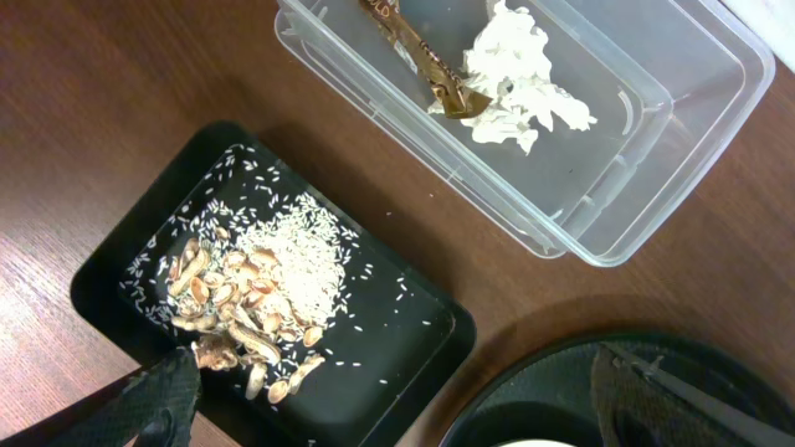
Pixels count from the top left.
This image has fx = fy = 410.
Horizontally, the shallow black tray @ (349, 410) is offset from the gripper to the left.
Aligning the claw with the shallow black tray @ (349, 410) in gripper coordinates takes 2 inches to the left and 9 inches down.
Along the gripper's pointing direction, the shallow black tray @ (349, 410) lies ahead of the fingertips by 7 inches.
